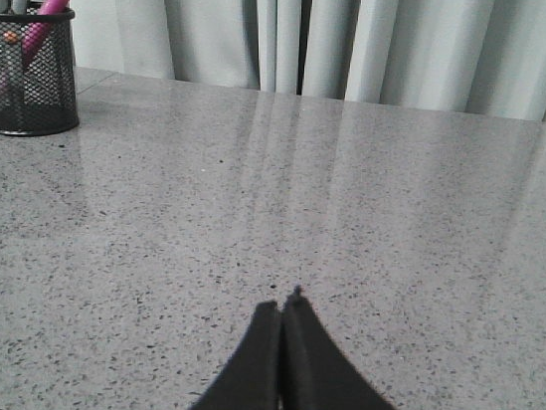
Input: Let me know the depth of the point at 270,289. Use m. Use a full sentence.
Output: From the viewpoint of this photo, the point at 270,289 is 0.259 m away.
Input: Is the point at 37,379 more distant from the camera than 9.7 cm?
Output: Yes.
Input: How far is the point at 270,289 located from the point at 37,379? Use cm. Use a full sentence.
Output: The segment joining the point at 270,289 and the point at 37,379 has a length of 11.4 cm.
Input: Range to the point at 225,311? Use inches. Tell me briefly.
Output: The point at 225,311 sits 9.5 in from the camera.
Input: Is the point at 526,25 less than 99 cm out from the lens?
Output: Yes.
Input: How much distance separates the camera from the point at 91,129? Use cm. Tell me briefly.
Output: The point at 91,129 sits 45.0 cm from the camera.
